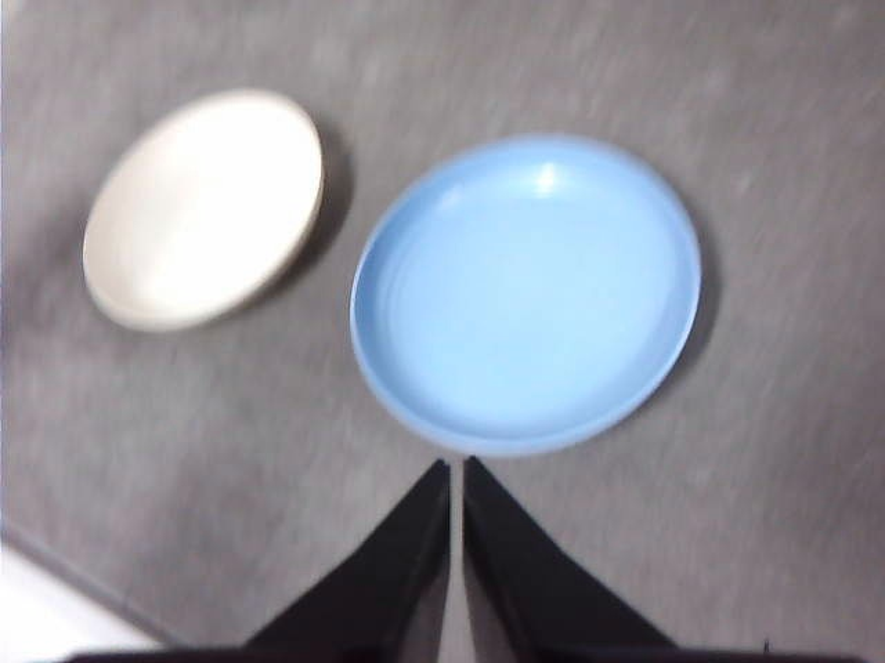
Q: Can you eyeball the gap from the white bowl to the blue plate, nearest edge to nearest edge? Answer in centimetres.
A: 5.2
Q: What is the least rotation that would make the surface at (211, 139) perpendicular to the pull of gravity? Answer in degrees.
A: 25
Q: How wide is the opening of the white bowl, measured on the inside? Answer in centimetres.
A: 18.5
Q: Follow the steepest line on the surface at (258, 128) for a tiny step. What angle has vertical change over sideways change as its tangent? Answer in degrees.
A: 30
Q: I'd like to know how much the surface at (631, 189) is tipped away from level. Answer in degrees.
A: 47
